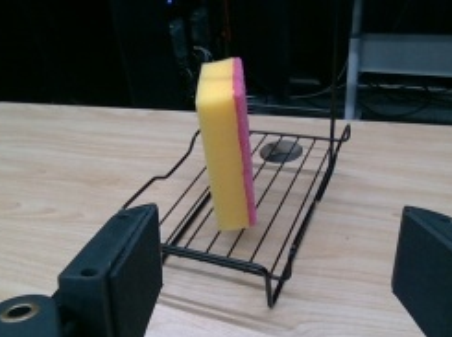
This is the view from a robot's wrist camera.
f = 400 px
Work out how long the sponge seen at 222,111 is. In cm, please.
12.5 centimeters

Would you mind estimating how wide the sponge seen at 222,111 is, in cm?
3.0 centimeters

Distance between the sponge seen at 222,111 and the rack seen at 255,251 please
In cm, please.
13.4 centimeters

